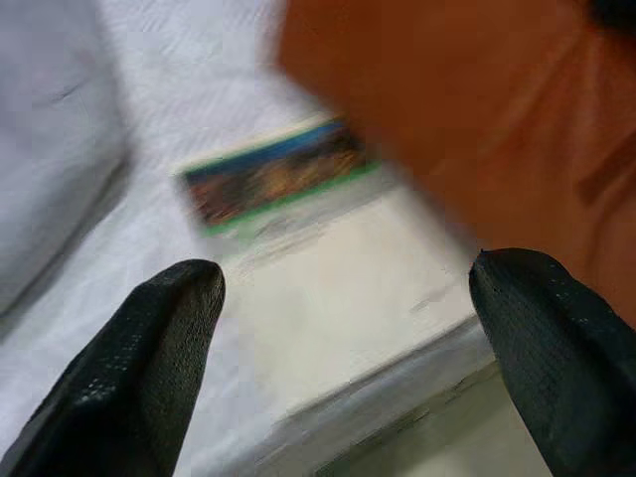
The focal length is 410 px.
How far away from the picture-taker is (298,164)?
0.43m

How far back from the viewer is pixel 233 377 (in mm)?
314

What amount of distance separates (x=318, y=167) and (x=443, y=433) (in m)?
0.62

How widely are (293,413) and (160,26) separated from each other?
570mm

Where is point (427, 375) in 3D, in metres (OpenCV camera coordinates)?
(0.100, 0.128, 0.383)

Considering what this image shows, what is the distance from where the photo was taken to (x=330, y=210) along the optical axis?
1.320 ft

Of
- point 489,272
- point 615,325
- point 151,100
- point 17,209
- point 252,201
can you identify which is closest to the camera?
point 615,325

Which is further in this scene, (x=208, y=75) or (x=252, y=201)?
(x=208, y=75)

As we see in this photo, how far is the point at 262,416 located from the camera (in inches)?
12.01

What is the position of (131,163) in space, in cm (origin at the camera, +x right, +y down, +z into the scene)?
(-20.3, -8.1, 43.1)

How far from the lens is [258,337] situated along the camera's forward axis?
330 millimetres

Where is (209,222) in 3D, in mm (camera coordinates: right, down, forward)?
(-109, -17, 390)

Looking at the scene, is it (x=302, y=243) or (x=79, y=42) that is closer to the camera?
(x=302, y=243)

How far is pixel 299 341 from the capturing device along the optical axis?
330 mm

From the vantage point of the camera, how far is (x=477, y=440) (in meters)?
0.78

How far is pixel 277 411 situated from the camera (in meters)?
0.31

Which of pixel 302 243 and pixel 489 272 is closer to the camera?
pixel 489 272

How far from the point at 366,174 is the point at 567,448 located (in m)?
0.38

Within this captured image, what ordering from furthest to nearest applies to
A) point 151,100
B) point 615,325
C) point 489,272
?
1. point 151,100
2. point 489,272
3. point 615,325

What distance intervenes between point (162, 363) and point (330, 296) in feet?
0.95

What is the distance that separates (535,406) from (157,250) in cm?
35.2

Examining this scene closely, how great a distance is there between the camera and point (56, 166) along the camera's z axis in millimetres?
353

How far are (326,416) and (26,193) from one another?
0.30 m
